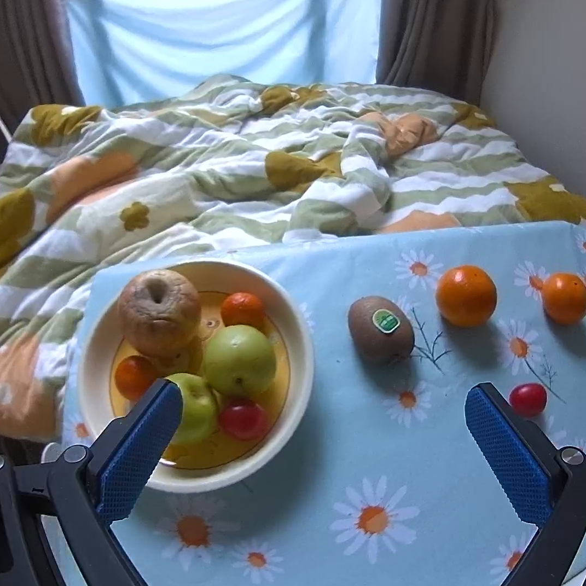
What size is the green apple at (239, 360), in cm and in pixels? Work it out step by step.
True span ≈ 5.1 cm
Endpoints: (238, 396), (241, 324)
Span in pixels = √((241 − 238)² + (396 − 324)²) = 72 px
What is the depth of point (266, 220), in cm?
64.3
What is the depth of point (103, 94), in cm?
107.1
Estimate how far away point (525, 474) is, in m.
0.066
